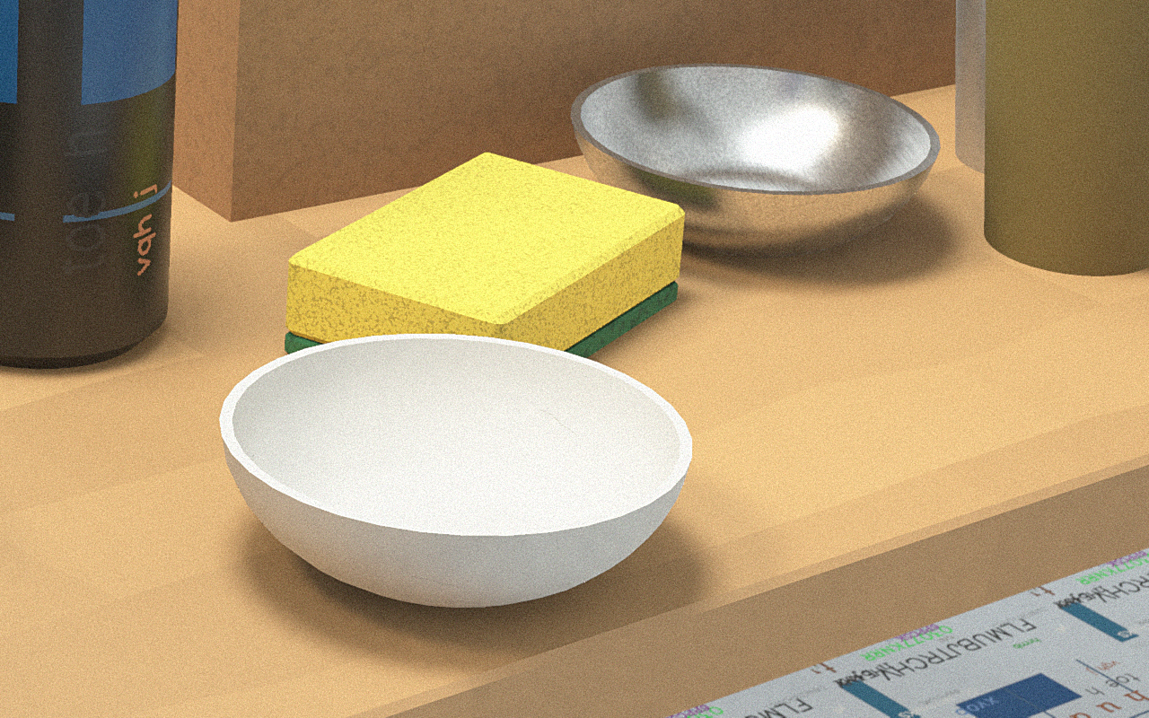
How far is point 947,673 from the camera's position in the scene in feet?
9.436

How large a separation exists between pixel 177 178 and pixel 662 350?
17.4cm

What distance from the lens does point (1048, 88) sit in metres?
1.108

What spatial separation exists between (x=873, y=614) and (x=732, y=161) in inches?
9.82

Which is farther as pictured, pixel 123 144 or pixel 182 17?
pixel 182 17

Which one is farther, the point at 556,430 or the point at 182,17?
the point at 182,17

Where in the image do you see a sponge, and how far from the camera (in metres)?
(492, 262), 1.031 metres

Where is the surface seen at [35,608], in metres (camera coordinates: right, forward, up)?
(-0.126, 0.892, -0.059)

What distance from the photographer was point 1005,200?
113.6 centimetres

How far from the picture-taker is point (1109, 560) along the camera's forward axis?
1023 mm

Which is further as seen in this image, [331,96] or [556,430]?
[331,96]

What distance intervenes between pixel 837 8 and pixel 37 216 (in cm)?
34.3

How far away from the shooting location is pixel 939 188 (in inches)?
46.94

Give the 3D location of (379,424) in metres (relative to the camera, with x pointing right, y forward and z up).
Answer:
(-0.049, 0.964, -0.016)

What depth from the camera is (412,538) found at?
868 millimetres

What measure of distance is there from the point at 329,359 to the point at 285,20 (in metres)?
0.180

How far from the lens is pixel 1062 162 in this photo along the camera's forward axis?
3.665 ft

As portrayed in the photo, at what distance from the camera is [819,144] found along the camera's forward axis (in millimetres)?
1177
